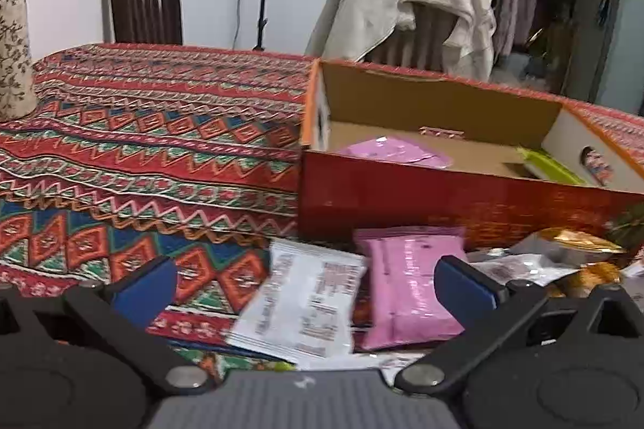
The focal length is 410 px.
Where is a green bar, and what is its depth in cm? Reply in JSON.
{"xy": [551, 166], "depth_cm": 36.8}
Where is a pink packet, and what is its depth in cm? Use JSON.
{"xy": [390, 149], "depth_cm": 37.1}
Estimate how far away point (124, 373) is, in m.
0.055
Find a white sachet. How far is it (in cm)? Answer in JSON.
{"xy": [304, 305], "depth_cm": 21.2}
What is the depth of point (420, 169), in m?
0.244
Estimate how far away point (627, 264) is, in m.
0.276
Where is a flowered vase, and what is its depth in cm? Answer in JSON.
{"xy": [4, 43], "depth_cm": 35.1}
